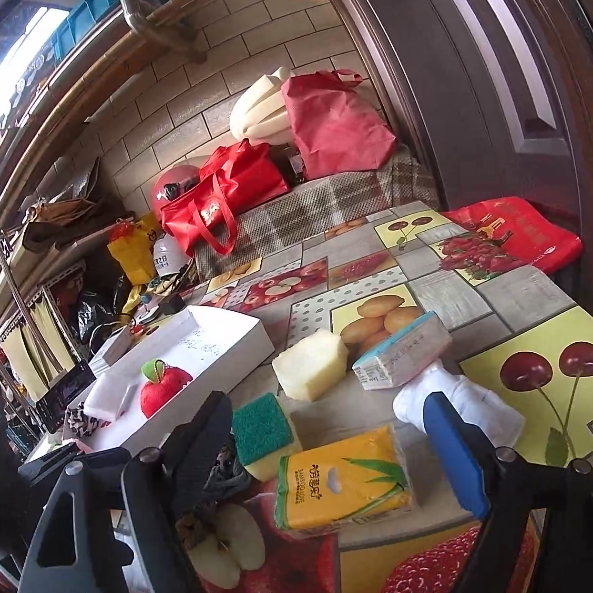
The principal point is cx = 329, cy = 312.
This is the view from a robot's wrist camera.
(1) What is the camera-relative position of the yellow tissue pack, in meters, with the axes x forward, y right, z down?
Solution: (0.132, 0.013, 0.083)
